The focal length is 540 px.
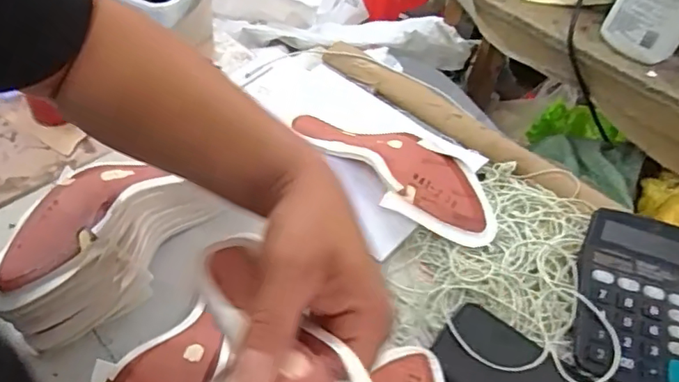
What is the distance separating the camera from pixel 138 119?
0.36 metres

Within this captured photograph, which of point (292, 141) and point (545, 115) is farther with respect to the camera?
point (545, 115)

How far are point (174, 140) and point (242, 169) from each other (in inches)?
2.18

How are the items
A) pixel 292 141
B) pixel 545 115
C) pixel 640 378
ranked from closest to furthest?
pixel 292 141 < pixel 640 378 < pixel 545 115

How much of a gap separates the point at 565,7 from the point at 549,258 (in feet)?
2.13

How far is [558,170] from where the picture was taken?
1.940ft

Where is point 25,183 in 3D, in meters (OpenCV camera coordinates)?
(-0.356, -0.009, 0.579)

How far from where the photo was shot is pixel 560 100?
1396 millimetres

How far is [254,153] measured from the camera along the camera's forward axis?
0.34m

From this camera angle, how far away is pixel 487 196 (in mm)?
572

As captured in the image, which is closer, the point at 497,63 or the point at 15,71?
the point at 15,71

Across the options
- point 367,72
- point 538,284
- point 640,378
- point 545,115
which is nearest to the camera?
point 640,378

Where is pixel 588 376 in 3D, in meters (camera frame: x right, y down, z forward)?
(0.198, 0.148, 0.454)

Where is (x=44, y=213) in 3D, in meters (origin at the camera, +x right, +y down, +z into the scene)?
(-0.254, 0.019, 0.443)

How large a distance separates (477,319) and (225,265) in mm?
246

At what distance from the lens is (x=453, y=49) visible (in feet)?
4.18

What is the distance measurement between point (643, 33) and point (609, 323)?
607 mm

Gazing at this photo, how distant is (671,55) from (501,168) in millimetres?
498

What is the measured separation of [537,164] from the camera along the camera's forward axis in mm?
599

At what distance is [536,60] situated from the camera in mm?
991

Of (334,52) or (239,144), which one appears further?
(334,52)

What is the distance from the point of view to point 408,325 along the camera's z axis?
0.48 m

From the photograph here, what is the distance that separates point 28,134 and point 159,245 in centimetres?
27.1
